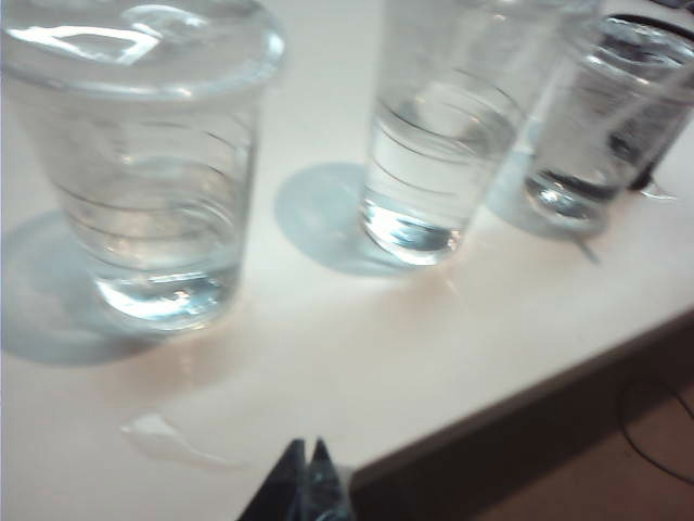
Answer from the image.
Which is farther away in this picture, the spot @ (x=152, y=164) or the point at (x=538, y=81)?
The point at (x=538, y=81).
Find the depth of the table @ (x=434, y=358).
Roughly 0.241 m.
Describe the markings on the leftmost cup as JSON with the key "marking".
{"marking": "thin curved lines running around the side"}
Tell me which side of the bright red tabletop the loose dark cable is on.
The tabletop is whitish rather than bright red, and the dark cable is below its edge at the lower right.
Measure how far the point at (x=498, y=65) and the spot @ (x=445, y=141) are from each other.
Roughly 0.040 m.
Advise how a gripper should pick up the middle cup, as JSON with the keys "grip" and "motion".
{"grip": "close gently around the sides without squeezing hard", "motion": "lift slowly and keep it upright to avoid spilling"}
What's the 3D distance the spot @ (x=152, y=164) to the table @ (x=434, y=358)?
Roughly 0.155 m.
